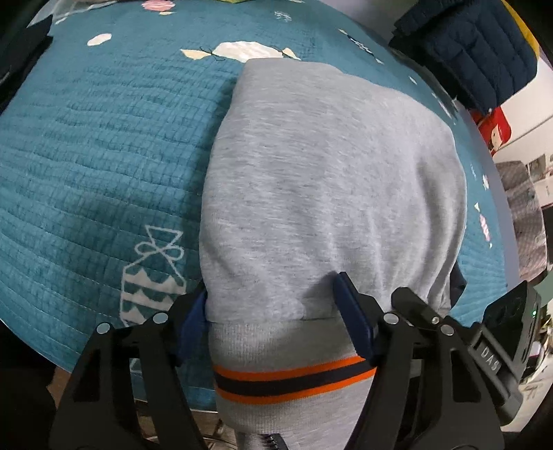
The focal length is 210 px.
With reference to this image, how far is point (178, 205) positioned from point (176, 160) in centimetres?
3.4

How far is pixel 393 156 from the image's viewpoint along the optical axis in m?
0.129

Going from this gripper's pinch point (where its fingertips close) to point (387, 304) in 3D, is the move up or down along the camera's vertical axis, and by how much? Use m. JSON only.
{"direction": "down", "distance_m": 0.021}

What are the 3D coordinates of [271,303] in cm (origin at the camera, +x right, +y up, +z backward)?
(-0.2, -3.7, -9.3)

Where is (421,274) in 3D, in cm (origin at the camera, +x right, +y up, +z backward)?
(11.2, -4.0, -13.2)

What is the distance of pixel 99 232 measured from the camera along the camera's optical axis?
0.318 ft

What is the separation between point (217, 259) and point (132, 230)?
64mm

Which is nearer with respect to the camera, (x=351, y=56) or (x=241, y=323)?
(x=241, y=323)

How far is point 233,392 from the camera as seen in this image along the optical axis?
77 mm

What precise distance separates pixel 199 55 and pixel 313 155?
0.197m

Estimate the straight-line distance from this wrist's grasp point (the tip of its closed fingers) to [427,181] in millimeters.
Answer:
141

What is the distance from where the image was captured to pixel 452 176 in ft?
0.472

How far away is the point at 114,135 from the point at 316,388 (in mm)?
209

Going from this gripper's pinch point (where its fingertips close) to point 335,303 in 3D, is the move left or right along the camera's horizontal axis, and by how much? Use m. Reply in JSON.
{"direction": "right", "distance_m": 0.031}

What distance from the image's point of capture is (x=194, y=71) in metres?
0.161

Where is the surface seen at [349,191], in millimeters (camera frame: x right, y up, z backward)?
(41, 17, -114)

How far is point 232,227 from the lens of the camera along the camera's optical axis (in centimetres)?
9.5

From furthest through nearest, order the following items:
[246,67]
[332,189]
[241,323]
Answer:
1. [246,67]
2. [332,189]
3. [241,323]

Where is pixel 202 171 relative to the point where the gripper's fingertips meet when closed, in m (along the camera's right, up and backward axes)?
(-0.051, 0.070, -0.006)

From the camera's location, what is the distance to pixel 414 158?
139mm

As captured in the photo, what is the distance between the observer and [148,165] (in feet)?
0.398

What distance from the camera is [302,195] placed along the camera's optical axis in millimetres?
104

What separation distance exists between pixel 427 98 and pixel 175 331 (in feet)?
2.776

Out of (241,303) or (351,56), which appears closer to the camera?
(241,303)

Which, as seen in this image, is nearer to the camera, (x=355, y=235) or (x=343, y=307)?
(x=343, y=307)

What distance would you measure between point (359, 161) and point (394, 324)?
0.093 m

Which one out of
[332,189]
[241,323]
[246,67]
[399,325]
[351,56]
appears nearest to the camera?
[399,325]
